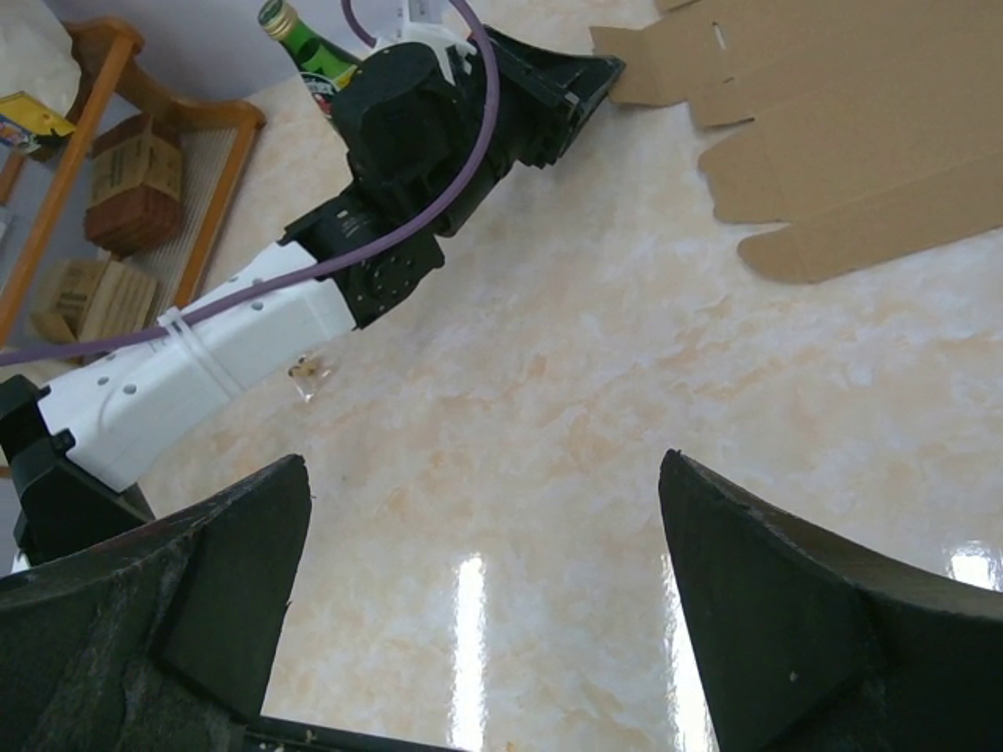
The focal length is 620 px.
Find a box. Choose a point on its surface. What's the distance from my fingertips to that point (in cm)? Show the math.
Where the fingertips would meet: at (486, 464), depth ≈ 14.9 cm
Box: at (88, 301), depth ≈ 68.4 cm
Forward = object depth - fingertip depth = 68.4 - 14.9 = 53.5 cm
Right of the fingertips ≈ -46.1 cm
Down from the fingertips ≈ -11.0 cm
Distance = √(forward² + right² + down²) = √(53.5² + (-46.1)² + (-11.0)²) = 71.5 cm
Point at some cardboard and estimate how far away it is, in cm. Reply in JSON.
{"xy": [869, 148], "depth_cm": 41.4}
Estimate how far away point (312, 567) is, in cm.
52.8
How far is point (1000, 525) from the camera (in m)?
0.329
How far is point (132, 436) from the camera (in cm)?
35.0
